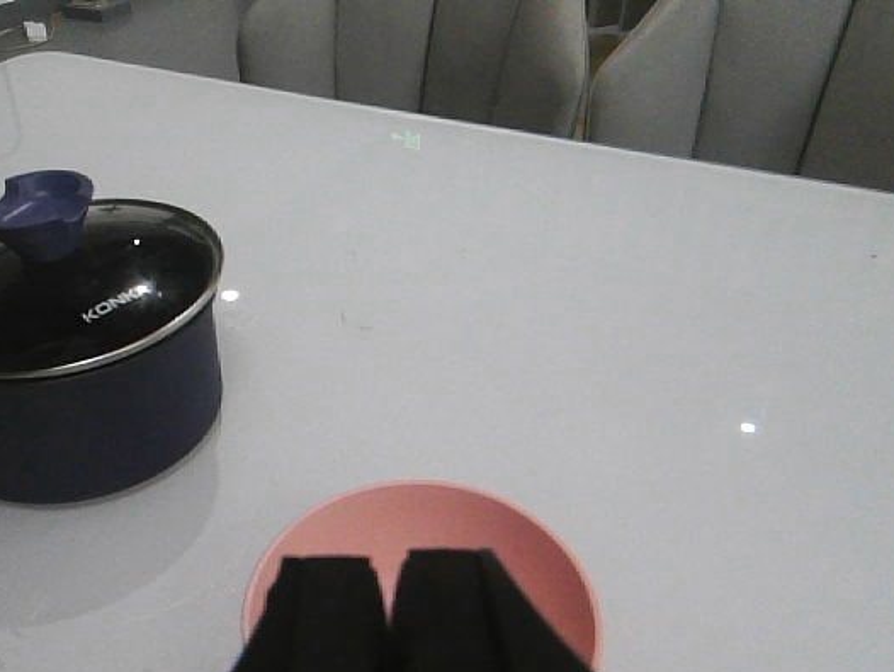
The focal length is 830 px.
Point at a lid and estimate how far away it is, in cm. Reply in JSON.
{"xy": [2, 307], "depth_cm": 42.5}
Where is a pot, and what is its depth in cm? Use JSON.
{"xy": [51, 341], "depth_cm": 40.2}
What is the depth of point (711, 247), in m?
0.67
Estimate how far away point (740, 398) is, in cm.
51.3
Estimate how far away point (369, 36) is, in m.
1.18
